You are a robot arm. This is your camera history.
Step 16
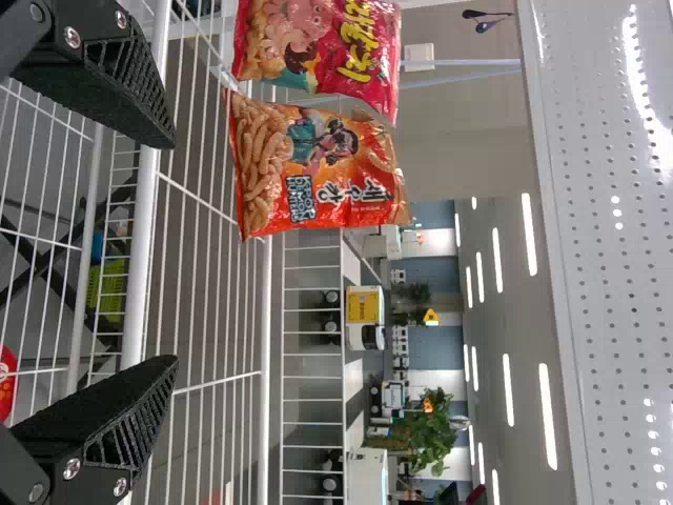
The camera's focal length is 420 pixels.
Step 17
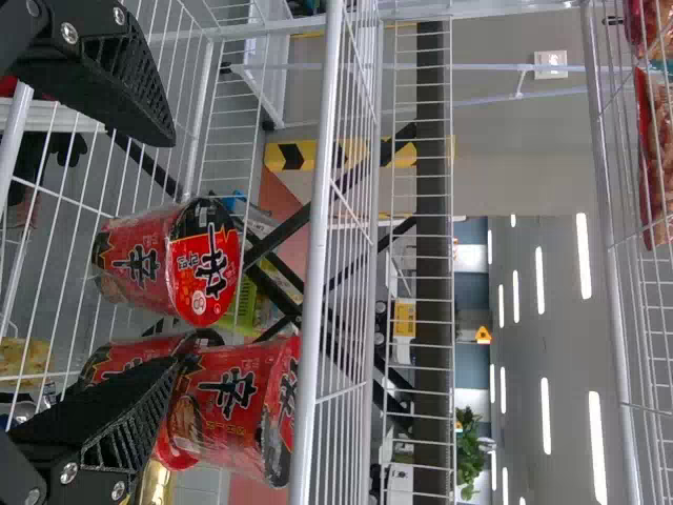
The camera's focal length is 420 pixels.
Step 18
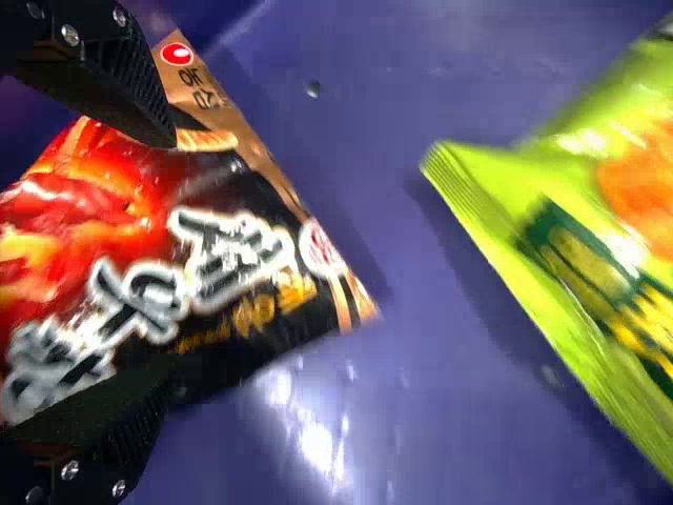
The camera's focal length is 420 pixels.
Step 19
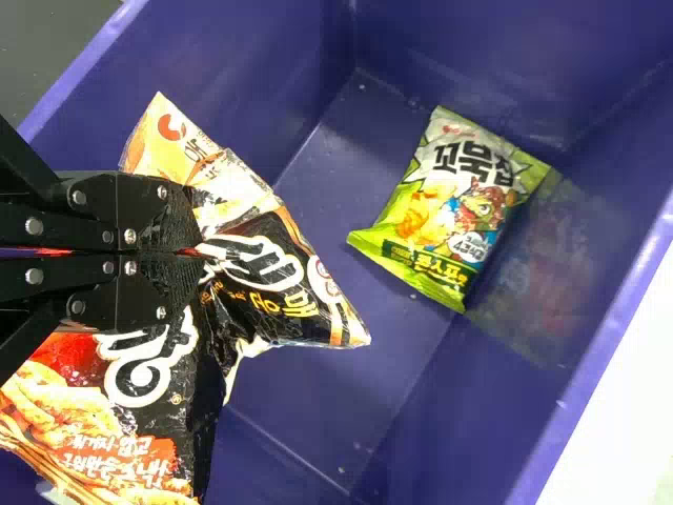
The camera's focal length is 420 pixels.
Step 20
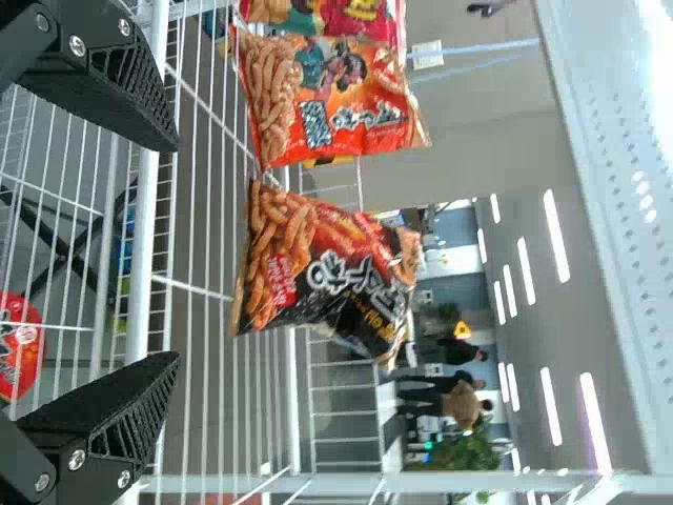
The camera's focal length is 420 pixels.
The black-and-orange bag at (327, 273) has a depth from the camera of 39.7 cm.
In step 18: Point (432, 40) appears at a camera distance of 20.7 cm.
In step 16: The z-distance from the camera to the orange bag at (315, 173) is 47.6 cm.
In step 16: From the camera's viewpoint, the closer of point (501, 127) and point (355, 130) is point (355, 130).
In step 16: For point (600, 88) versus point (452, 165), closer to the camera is point (600, 88).
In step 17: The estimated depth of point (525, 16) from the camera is 167.8 cm.
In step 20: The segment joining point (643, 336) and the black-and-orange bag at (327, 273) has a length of 31.7 cm.
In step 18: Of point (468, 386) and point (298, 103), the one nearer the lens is point (468, 386).
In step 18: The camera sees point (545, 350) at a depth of 17.7 cm.
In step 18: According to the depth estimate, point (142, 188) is 18.3 cm from the camera.
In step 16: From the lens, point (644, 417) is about 43.8 cm away.
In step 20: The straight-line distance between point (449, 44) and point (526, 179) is 77.9 cm.
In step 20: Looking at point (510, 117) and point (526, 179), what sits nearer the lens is point (510, 117).
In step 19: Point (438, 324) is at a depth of 37.8 cm.
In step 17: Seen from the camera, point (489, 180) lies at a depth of 178.9 cm.
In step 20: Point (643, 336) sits 40.4 cm from the camera.
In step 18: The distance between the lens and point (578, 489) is 16.5 cm.
